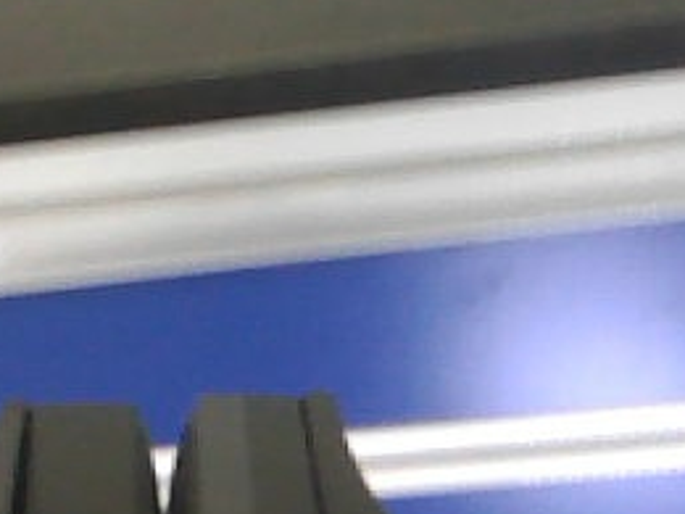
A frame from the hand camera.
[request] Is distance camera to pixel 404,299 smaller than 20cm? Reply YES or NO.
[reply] NO
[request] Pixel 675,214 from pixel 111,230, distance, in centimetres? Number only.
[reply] 19.7
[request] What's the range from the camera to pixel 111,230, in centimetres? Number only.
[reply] 44.8
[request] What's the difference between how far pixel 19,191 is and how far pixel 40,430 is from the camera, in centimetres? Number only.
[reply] 31.3
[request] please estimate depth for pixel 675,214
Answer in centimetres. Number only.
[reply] 47.6
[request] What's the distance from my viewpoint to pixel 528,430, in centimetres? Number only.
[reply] 54.6
